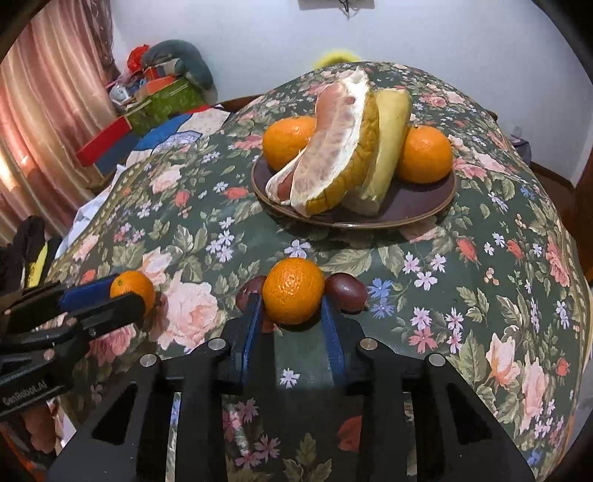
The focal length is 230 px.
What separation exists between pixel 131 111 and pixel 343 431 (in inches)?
70.19

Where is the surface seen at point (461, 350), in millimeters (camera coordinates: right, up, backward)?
(98, -59, -93)

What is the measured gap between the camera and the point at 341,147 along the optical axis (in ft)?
0.393

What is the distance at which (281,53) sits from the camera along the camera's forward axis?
3.353ft

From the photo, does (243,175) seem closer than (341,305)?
No

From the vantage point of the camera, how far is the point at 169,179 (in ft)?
0.769

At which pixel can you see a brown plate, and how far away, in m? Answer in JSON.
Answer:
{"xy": [418, 208], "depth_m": 0.143}

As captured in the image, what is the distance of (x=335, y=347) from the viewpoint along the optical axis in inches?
3.09

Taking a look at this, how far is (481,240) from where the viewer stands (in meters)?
0.133

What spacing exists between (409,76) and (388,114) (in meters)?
0.450

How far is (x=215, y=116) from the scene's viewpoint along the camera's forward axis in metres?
0.803

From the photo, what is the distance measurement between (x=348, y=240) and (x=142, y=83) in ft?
5.735

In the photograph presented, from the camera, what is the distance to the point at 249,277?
6.09 inches

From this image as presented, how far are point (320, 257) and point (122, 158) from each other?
3.532ft

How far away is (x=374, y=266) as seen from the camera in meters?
0.142

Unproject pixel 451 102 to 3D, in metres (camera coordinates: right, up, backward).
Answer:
(0.343, 0.302, -0.320)

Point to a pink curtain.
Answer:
(45,111)

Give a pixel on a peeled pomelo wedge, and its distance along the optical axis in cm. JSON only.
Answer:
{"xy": [334, 159], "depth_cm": 12.2}

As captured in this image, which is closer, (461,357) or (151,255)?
(461,357)

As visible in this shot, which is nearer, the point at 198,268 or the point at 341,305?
the point at 341,305
